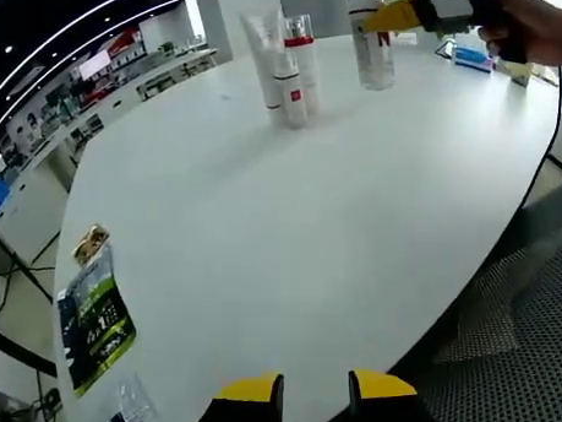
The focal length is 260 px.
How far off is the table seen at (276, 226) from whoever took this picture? Estimated at 22.8 centimeters.
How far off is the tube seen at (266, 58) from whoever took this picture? Estimated at 30.4 centimeters.
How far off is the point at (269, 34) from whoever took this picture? Estimated at 29.6 centimeters.
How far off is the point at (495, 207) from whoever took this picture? Estimated at 19.1 centimeters.
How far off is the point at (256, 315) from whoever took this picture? Estimated at 17.1 centimeters.
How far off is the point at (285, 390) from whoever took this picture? Estimated at 13.0 centimeters.
